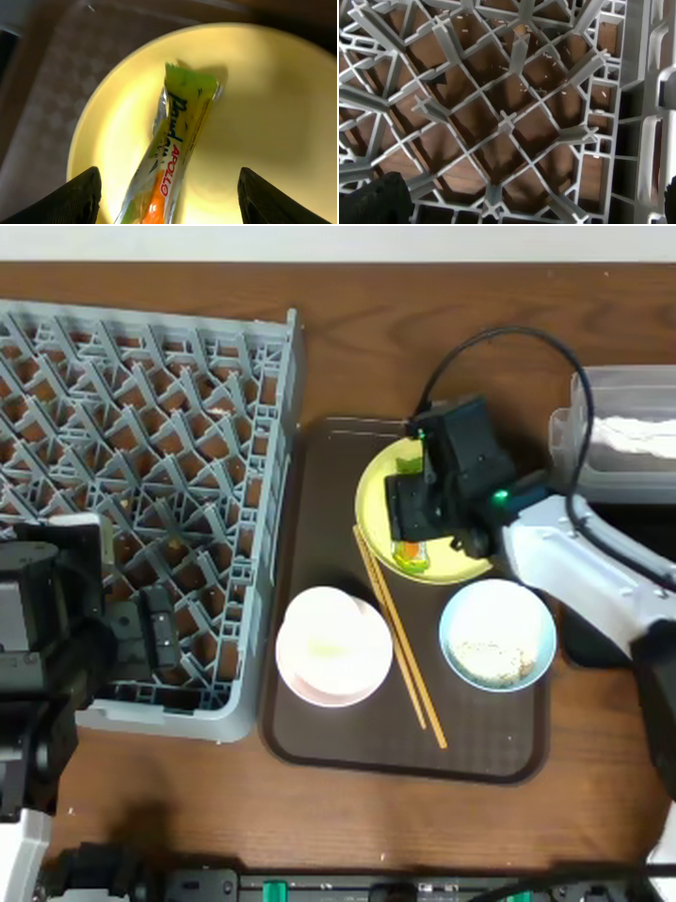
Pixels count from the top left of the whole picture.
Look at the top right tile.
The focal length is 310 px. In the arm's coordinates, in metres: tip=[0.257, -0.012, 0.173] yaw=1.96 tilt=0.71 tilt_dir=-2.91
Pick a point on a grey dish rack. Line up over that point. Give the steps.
Grey dish rack: pixel (515, 53)
Where the gripper would land: (508, 168)
Gap right in the image ≈ 0.000 m
Gap up in the image ≈ 0.085 m
Image right, in the arm's axes = (cos(yaw), sin(yaw)) = (cos(1.96), sin(1.96)) = (-0.379, 0.925)
Image up, in the arm's axes = (-sin(yaw), cos(yaw)) = (-0.925, -0.379)
Move = gap right × image right + gap up × image up = 0.000 × (-0.379, 0.925) + 0.085 × (-0.925, -0.379) = (-0.079, -0.032) m
Target = tip + move = (0.257, -0.012) + (-0.079, -0.032) = (0.178, -0.044) m
Distance to move = √((-0.079)² + (-0.032)²) = 0.085 m
Lined up before the move (within 0.02 m)? 0.085 ≥ 0.02, so no
